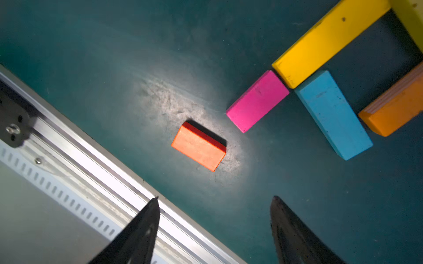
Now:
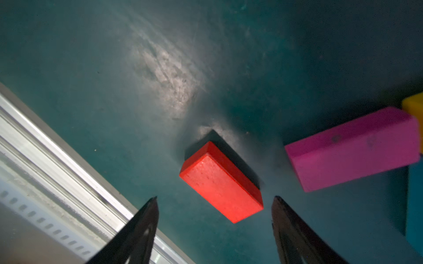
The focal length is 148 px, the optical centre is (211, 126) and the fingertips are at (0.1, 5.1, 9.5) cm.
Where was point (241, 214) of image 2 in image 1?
[215, 163]
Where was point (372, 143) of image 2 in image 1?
[260, 91]
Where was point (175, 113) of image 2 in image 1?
[162, 111]
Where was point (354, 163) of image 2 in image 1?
[258, 105]
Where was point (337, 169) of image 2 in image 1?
[251, 112]
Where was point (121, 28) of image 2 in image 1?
[128, 75]
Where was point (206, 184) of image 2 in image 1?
[187, 146]
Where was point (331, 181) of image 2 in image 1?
[252, 120]
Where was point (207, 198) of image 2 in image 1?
[190, 156]
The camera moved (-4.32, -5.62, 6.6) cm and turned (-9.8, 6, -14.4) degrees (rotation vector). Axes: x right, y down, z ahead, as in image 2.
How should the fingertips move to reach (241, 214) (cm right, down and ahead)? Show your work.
Same point in image 1: (215, 163)
Lens distortion: small
Without the rotation = (215, 163) rotated by (9.8, -6, 14.4) degrees = (194, 135)
Disparity in y = 135 - 214 = -79 px
Pixels from centre = 135 - 126 = 9 px
Depth = (focal length · move down - pixels from centre · move ahead) / disparity = (148 · (-5.62) - 9 · 6.6) / (-79) = (-831.76 - 59.4) / (-79) = -891.16 / (-79) = 11.3 cm
Right of the camera ≈ 2.3 cm
Down from the camera ≈ 6.3 cm
Offset = (right, down, depth) - fingertips = (2.3, 6.3, 11.3) - (0.1, 5.1, 9.5) = (2.2, 1.2, 1.8) cm
Between the fingers? no
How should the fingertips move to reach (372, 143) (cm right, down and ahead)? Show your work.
Same point in image 1: (260, 91)
Lens distortion: small
Without the rotation = (260, 91) rotated by (9.8, -6, 14.4) degrees = (256, 77)
Disparity in x = 256 - 372 = -116 px
Pixels from centre = 256 - 211 = 45 px
Depth = (focal length · move right - pixels from centre · move ahead) / disparity = (148 · (-4.32) - 45 · 6.6) / (-116) = (-639.36 - 297) / (-116) = -936.36 / (-116) = 8.1 cm
Right of the camera = (x - centre x) · depth / focal length = (372 - 211) · 8.1 / 148 = 8.8 cm
Down from the camera = (y - centre y) · depth / focal length = (143 - 126) · 8.1 / 148 = 0.9 cm
Offset = (right, down, depth) - fingertips = (8.8, 0.9, 8.1) - (0.1, 5.1, 9.5) = (8.7, -4.2, -1.4) cm
Between the fingers? no
